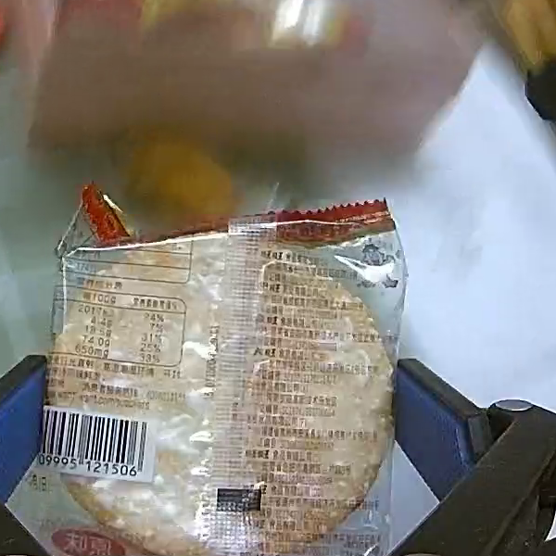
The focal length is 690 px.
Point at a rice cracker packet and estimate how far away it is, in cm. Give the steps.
Pixel: (226, 380)
Opposite edges: (46, 383), (394, 387)
Apparent size = √((394 − 46)² + (387 − 383)²) = 348 px
Actual size ≈ 6.7 cm
Distance = focal length × actual size ÷ apparent size = 690 × 6.7 ÷ 348 = 13.3 cm
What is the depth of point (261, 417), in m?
0.125
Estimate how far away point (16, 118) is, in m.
0.278
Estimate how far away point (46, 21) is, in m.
0.227
